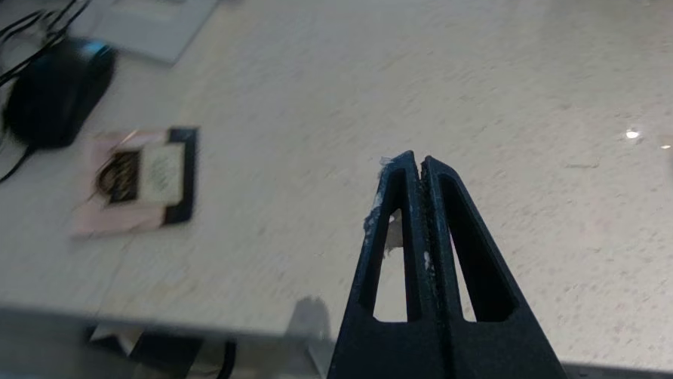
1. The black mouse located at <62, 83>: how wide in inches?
2.5 inches
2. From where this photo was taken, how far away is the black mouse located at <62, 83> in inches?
15.6 inches
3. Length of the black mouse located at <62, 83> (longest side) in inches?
4.1 inches
